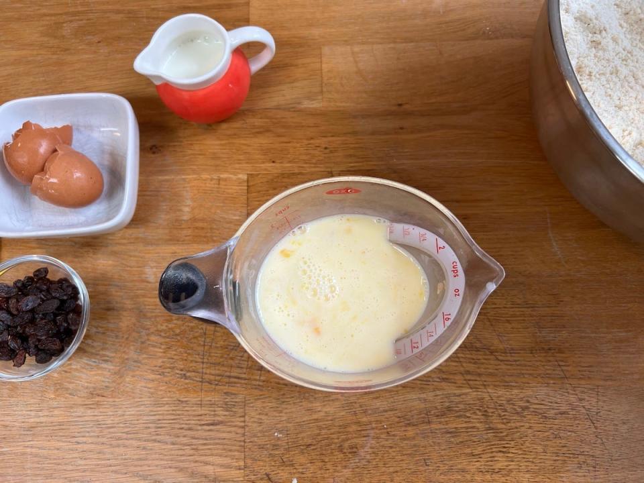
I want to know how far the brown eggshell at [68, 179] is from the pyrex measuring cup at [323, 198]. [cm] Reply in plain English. I get 15.4 cm.
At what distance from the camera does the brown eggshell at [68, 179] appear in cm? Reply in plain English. About 45.5 cm from the camera.
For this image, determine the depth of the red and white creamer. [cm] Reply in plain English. Approximately 45.9 cm.
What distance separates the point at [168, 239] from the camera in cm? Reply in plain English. Depth: 47.1 cm.
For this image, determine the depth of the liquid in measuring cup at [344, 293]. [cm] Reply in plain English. The depth is 42.4 cm.
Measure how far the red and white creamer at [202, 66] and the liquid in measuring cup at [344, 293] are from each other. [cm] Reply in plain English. 16.1 cm
